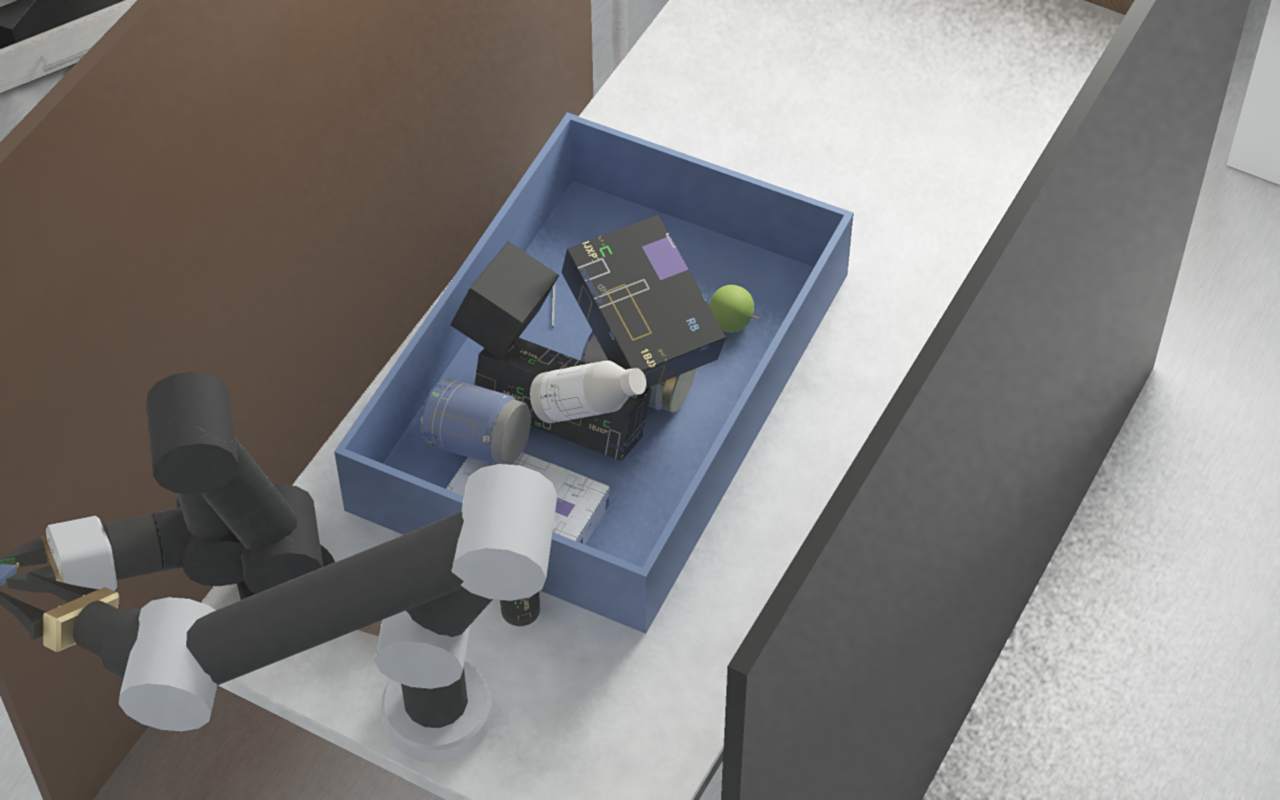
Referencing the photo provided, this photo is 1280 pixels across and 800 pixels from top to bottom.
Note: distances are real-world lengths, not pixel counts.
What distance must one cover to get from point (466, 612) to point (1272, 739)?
1539 mm

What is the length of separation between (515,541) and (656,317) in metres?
0.583

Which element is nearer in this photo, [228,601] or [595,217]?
[228,601]

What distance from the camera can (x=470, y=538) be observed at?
2.412 m

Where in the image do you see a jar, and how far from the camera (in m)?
[475, 422], 2.870 m

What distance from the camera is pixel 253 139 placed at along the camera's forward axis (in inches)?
125.27

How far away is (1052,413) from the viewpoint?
318.9cm

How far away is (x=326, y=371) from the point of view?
3.662 metres

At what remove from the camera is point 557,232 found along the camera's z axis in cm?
320.1

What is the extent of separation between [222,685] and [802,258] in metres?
0.922

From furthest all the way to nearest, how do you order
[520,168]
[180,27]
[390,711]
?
[520,168] → [180,27] → [390,711]

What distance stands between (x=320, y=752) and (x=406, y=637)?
1067 millimetres

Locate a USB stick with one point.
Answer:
(7, 571)

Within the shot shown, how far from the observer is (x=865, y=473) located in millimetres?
2302

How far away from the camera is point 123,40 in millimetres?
2815

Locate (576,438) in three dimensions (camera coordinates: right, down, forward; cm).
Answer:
(-7.7, 4.6, 296.3)

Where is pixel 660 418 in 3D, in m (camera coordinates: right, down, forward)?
(0.025, 0.023, 3.017)

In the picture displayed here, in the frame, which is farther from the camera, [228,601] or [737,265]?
[737,265]

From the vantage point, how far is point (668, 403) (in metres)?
2.976
